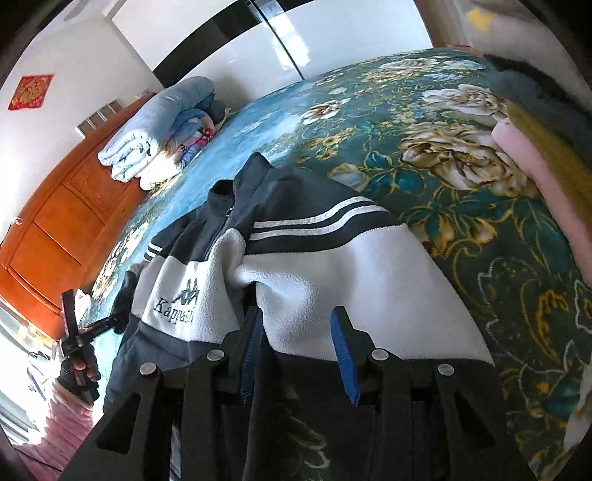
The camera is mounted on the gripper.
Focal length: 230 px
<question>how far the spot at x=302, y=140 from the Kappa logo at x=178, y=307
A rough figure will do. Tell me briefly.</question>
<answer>approx 0.43 m</answer>
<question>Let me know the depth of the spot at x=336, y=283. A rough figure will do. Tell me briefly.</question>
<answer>Its depth is about 0.18 m.</answer>
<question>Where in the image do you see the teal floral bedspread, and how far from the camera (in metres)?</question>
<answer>x=463, y=207, 0.18 m</answer>
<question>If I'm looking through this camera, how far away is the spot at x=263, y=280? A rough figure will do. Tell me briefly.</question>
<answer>The camera is 0.20 m from the spot at x=263, y=280.</answer>
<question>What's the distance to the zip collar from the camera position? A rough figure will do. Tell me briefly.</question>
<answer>Around 0.37 m.</answer>
